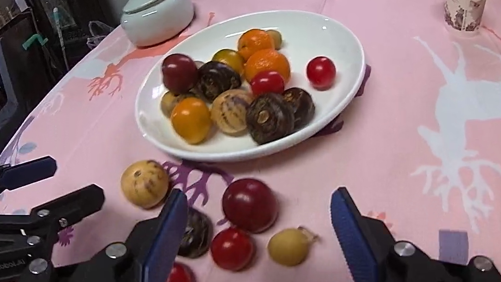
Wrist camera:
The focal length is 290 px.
A gripper closing on the red cherry tomato at (320, 70) needs an opening of about 0.030 meters.
In reality, the dark brown fruit at (270, 121) is 0.039 meters wide.
Edge to edge, the tan striped fruit at (230, 106) spans 0.032 meters.
Of the dark brown fruit at (270, 121) and the red cherry tomato at (320, 70), the one with the larger depth is the red cherry tomato.
From the viewpoint of this photo, the white plate is 0.348 meters away.
